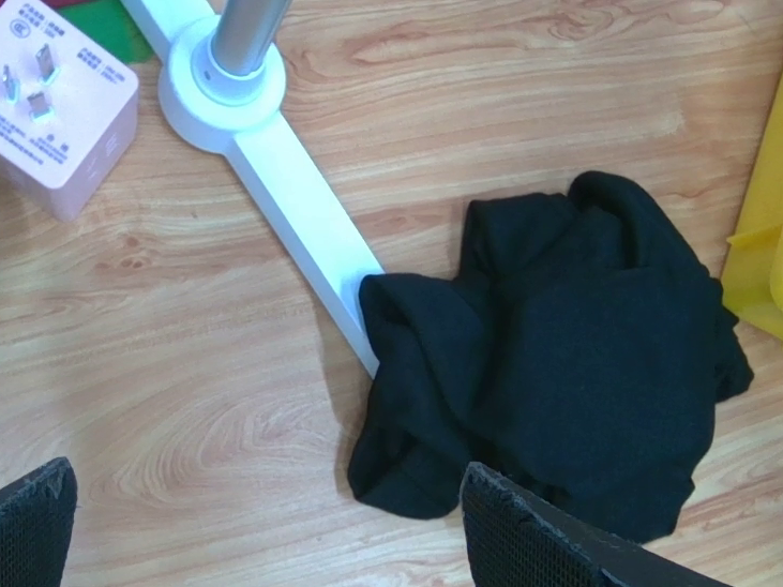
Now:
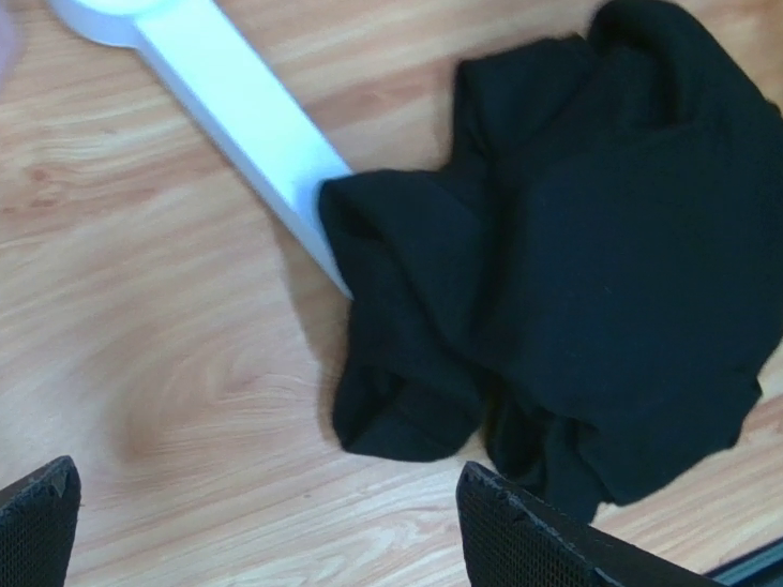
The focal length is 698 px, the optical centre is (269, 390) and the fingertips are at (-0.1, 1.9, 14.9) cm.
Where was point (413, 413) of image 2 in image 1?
[416, 474]
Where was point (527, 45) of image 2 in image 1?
[523, 196]
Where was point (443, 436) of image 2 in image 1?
[440, 497]
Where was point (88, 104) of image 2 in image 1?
[180, 192]
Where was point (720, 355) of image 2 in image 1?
[664, 450]
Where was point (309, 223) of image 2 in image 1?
[349, 307]
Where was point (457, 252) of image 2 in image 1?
[466, 344]
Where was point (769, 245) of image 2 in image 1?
[702, 372]
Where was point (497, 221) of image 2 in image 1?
[497, 324]
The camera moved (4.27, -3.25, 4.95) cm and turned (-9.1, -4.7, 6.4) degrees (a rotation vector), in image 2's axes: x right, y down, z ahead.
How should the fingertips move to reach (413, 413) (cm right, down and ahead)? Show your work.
Match in image 1: (416, 474)
Lens distortion: small
Corrected for the turn = (416, 474) rotated by (9.1, 4.7, -6.4) degrees = (479, 343)
Parallax in y = 343 − 413 = -70 px
Pixels from centre = 343 − 390 = -47 px
Depth = (focal length × move down − pixels from centre × move ahead) / parallax = (698 × (-3.25) − (-47) × 4.95) / (-70) = (-2268.5 − (-232.65)) / (-70) = -2035.85 / (-70) = 29.1 cm
Right of the camera = (x − centre x) × depth / focal length = (413 − 269) × 29.1 / 698 = 6.0 cm
Down from the camera = (y − centre y) × depth / focal length = (413 − 390) × 29.1 / 698 = 1.0 cm
Offset = (right, down, depth) − fingertips = (6.0, 1.0, 29.1) − (-0.1, 1.9, 14.9) = (6.1, -0.9, 14.2) cm
Would the fingertips close on that exact spot? no
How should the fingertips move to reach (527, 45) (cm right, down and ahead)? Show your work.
Match in image 1: (523, 196)
Lens distortion: small
Corrected for the turn = (523, 196) rotated by (9.1, 4.7, -6.4) degrees = (577, 27)
Parallax in x = 577 − 527 = 50 px
Pixels from centre = 577 − 269 = 308 px
Depth = (focal length × move right − pixels from centre × move ahead) / parallax = (698 × 4.27 − 308 × 4.95) / 50 = (2980.46 − 1524.6) / 50 = 1455.86 / 50 = 29.1 cm
Right of the camera ≈ 10.9 cm
Down from the camera ≈ -14.6 cm
Offset = (right, down, depth) − fingertips = (10.9, -14.6, 29.1) − (-0.1, 1.9, 14.9) = (11.0, -16.5, 14.2) cm
Would the fingertips close on that exact spot? no
